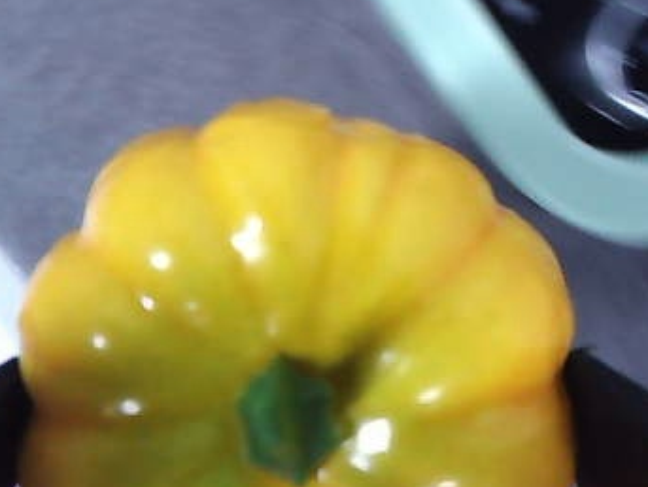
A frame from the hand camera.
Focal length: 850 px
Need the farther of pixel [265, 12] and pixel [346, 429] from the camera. pixel [265, 12]
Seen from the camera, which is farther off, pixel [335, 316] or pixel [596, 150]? pixel [596, 150]
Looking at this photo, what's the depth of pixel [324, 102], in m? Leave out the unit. 0.274
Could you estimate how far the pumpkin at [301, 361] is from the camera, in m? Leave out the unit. 0.100
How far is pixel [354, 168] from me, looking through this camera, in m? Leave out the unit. 0.105
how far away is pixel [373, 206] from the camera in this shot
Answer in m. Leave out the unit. 0.103
